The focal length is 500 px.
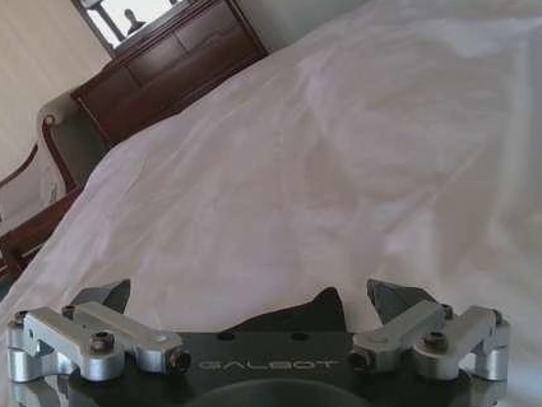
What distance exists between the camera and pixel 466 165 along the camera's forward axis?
0.427 m

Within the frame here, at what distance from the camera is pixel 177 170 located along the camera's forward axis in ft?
2.928

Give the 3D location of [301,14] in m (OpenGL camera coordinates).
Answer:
(0.202, 1.250, -3.273)

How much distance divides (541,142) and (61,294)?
1.977 feet

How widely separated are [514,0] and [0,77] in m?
3.555

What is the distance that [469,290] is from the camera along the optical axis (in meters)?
0.311

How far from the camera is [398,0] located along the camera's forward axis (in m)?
1.122

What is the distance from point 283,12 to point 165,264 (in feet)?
9.880

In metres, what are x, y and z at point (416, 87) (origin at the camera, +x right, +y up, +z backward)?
(0.170, 0.137, -0.599)

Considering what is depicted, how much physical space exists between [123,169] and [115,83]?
77.68 inches

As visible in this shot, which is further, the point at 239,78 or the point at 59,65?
the point at 59,65

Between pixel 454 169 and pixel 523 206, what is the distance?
0.309 ft

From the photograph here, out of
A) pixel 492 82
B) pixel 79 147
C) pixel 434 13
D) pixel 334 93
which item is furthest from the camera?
pixel 79 147

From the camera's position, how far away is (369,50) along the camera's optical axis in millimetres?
793

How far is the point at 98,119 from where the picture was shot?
302.5cm

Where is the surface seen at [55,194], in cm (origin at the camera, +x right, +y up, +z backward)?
(-133.9, 5.3, -300.6)

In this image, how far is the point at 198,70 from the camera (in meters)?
2.940

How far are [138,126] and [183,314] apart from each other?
2762 mm

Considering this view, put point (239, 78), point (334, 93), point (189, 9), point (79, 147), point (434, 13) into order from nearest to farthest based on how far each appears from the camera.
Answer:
point (334, 93), point (434, 13), point (239, 78), point (189, 9), point (79, 147)

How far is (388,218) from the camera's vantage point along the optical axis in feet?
1.409

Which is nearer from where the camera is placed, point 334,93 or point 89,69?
point 334,93

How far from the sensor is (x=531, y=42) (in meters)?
0.535

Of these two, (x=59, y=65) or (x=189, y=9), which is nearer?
(x=189, y=9)
